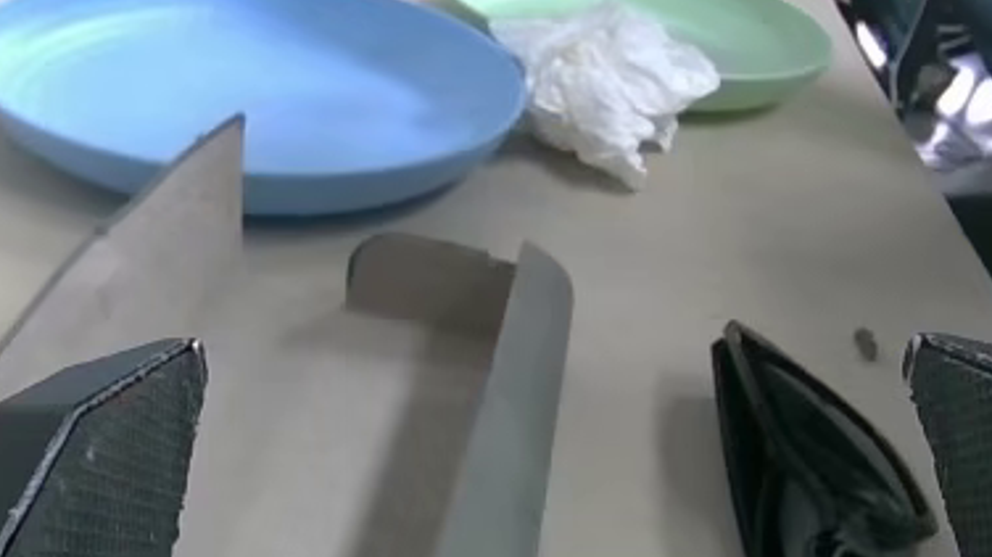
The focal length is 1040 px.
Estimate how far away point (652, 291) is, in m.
0.29
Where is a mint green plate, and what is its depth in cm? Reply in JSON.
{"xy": [769, 51], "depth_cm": 48.5}
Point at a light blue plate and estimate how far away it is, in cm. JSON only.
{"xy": [370, 98], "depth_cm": 37.3}
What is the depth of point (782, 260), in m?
0.32
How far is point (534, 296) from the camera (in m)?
0.22
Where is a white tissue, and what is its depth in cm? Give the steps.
Location: (610, 80)
Edges: (509, 19), (674, 132)
Apparent span = √((674 - 509)² + (132 - 19)²) = 200 px
Actual span ≈ 7.2 cm
Depth = focal length · actual span / apparent span = 1040 · 7.2 / 200 = 37.4 cm
